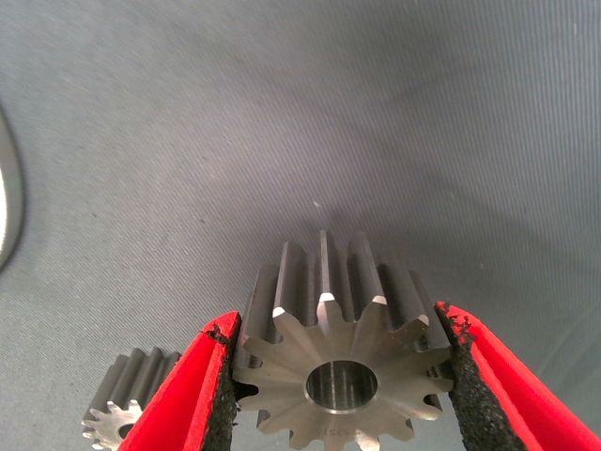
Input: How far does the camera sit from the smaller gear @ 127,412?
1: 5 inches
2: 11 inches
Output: 1
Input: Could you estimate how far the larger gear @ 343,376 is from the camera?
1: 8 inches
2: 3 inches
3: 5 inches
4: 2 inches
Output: 2
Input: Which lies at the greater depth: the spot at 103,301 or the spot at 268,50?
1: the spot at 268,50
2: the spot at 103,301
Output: 2
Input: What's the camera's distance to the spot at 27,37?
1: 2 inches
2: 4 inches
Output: 2
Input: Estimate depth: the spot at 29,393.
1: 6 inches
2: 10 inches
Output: 1
